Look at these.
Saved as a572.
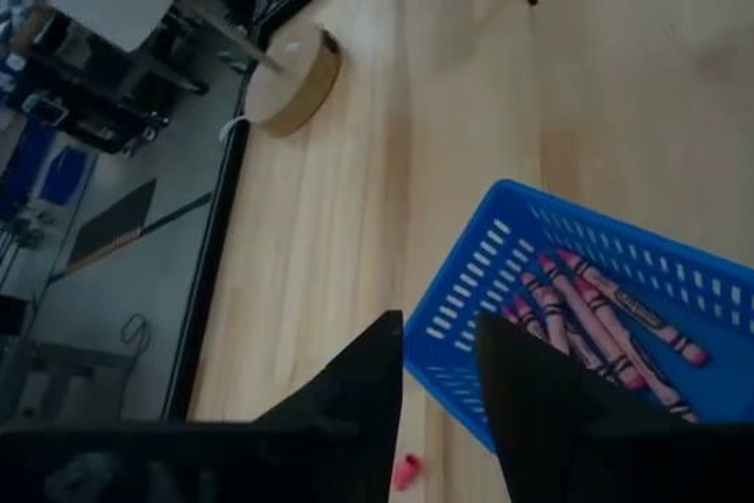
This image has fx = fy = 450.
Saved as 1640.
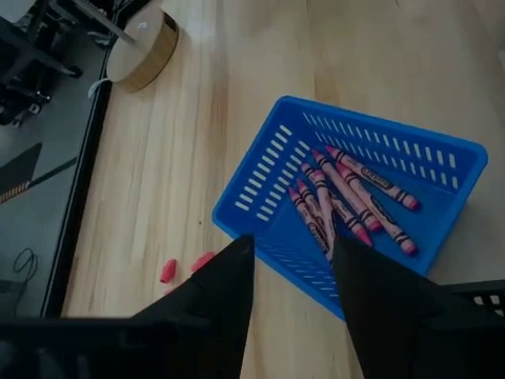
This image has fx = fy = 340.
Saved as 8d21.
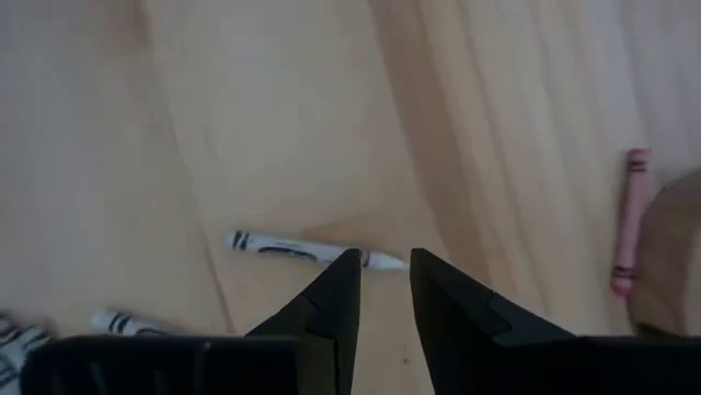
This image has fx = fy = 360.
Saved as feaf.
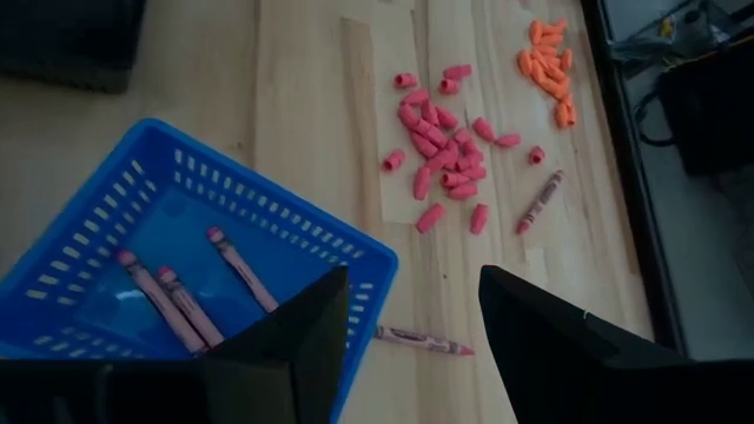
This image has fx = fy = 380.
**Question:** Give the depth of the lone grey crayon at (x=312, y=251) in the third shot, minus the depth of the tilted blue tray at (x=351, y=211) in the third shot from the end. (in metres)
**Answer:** -0.072 meters

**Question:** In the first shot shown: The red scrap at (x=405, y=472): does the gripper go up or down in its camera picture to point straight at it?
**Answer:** down

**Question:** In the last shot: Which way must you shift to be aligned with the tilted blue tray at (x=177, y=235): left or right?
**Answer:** left

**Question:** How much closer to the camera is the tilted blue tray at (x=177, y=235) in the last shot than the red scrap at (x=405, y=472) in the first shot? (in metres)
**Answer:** 0.044 meters

